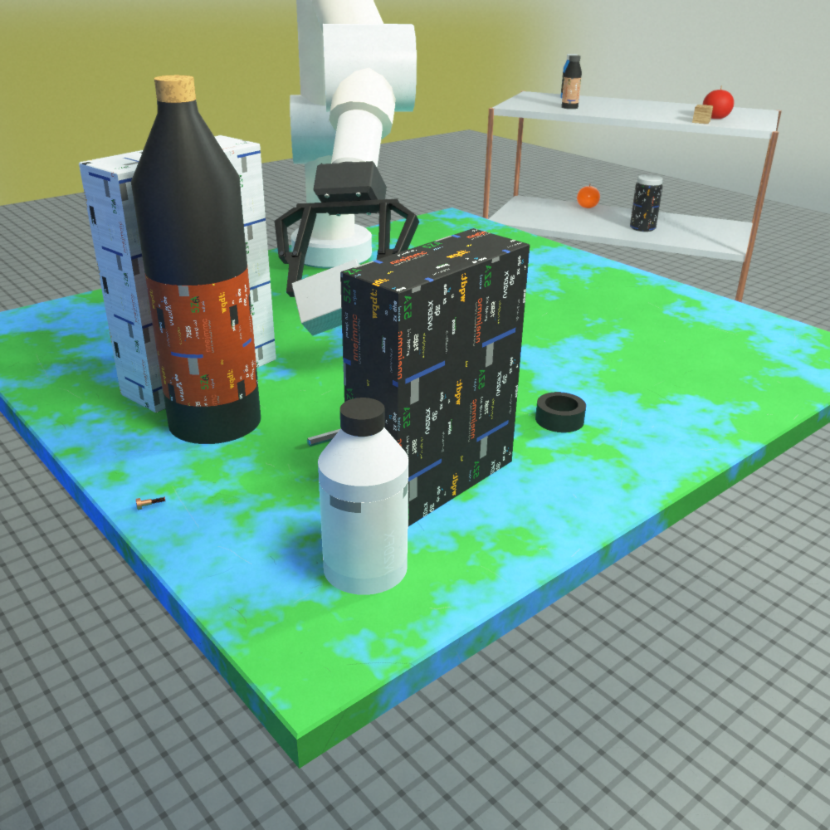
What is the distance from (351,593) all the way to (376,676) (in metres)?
0.08

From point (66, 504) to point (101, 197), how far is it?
1729 millimetres

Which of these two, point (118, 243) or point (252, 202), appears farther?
point (252, 202)

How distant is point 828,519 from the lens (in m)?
2.26

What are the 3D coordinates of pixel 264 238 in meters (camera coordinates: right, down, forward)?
(-0.154, -0.181, 0.860)

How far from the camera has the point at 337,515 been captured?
573 mm

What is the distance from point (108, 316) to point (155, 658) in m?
1.19

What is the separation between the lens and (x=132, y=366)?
81.8cm

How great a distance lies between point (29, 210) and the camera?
4661mm

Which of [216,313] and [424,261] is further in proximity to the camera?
[216,313]

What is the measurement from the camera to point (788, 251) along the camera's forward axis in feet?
13.82

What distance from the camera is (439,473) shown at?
676 mm

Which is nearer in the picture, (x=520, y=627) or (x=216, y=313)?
(x=216, y=313)

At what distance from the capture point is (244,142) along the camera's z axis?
2.693 feet

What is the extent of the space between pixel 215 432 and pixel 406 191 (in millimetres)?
4562

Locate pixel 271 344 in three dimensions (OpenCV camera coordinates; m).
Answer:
(-0.157, -0.078, 0.918)

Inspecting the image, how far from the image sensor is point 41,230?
4.35 meters
